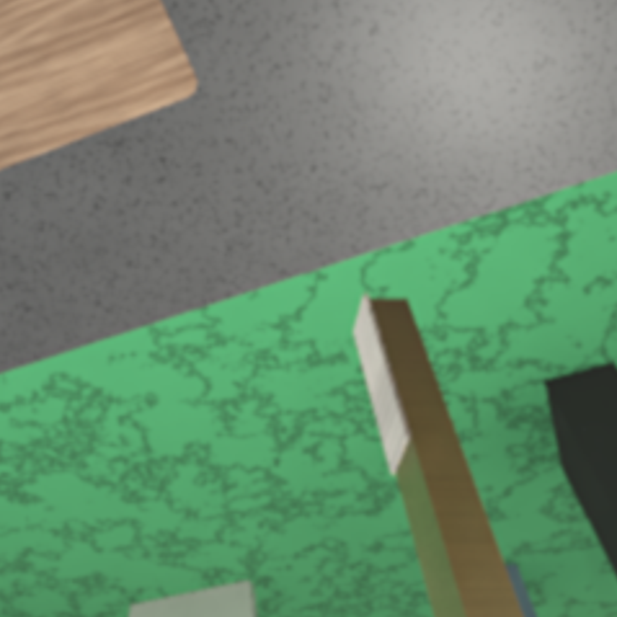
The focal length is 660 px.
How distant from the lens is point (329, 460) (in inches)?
88.34

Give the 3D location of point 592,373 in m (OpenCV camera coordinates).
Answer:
(0.741, 0.155, 2.036)

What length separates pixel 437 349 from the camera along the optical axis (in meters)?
1.901

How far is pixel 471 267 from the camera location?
5.527 feet

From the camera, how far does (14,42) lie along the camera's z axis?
365mm

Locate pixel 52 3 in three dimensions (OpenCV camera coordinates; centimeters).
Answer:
(-15.1, -18.1, 35.3)

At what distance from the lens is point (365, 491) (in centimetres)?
241.4

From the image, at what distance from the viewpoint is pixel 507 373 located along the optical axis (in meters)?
2.020

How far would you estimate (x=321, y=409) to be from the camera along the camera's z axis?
80.01 inches

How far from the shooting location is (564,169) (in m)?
0.519

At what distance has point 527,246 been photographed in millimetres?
1662
